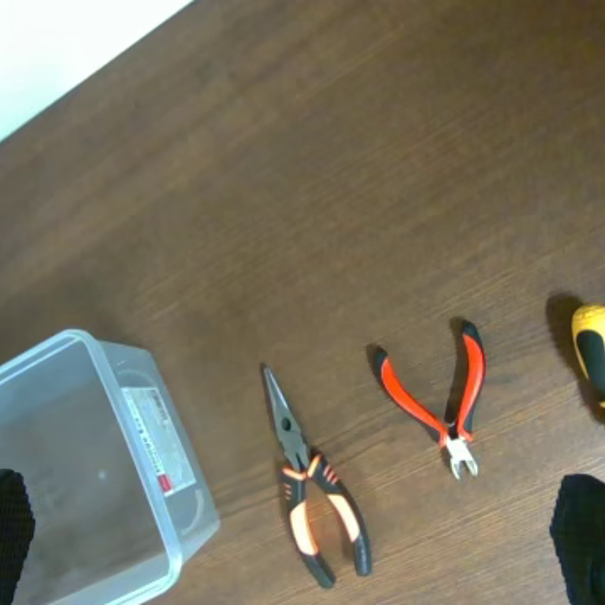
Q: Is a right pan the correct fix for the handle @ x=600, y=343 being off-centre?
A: yes
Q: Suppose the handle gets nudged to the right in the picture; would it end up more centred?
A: no
